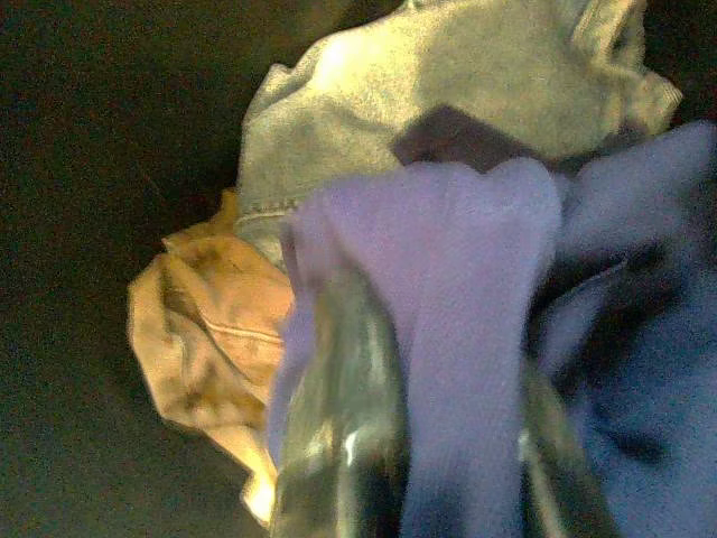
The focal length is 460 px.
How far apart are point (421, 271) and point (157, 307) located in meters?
0.174

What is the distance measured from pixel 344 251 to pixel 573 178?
49 mm

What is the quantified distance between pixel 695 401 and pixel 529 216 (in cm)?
4.6

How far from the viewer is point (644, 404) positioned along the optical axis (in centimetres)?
8.2

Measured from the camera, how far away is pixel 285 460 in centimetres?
6.1

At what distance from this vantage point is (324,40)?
25.3 centimetres

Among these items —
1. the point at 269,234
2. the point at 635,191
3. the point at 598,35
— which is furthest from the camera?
the point at 269,234

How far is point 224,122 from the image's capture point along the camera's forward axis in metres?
0.256

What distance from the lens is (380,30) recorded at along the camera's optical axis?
0.235m

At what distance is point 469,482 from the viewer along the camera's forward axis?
0.178 ft

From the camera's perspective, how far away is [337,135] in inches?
9.48

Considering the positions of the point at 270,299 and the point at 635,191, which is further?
the point at 270,299

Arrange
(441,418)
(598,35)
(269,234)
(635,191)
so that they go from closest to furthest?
(441,418) → (635,191) → (598,35) → (269,234)

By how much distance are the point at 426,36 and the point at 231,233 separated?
5.62 inches

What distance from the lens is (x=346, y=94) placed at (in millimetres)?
241

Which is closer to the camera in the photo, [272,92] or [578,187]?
[578,187]

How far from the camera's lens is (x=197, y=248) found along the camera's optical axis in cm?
23.0

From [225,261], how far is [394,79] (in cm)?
12.5

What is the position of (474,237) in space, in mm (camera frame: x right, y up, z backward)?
(16, 4, -66)

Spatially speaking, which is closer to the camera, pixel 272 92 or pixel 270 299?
pixel 270 299

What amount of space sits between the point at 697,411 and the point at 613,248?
0.102 feet

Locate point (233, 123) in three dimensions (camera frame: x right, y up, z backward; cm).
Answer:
(-7.4, 8.2, -26.1)

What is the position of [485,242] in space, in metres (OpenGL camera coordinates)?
(0.018, 0.004, -0.065)
